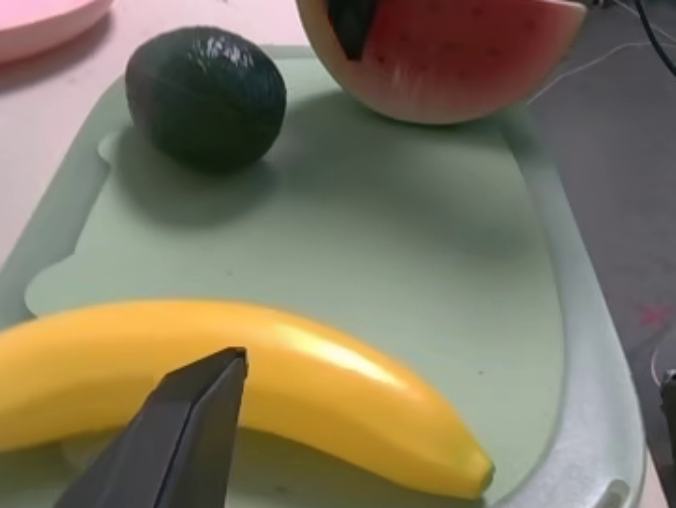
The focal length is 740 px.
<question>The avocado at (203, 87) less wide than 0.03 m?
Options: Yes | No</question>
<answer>No</answer>
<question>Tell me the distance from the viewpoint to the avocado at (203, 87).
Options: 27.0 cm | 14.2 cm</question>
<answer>27.0 cm</answer>
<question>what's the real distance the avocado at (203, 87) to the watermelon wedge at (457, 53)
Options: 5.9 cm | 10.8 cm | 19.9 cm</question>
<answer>10.8 cm</answer>
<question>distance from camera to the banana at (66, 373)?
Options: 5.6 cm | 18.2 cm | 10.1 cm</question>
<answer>18.2 cm</answer>
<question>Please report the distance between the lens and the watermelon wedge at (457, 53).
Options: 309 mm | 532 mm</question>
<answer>309 mm</answer>
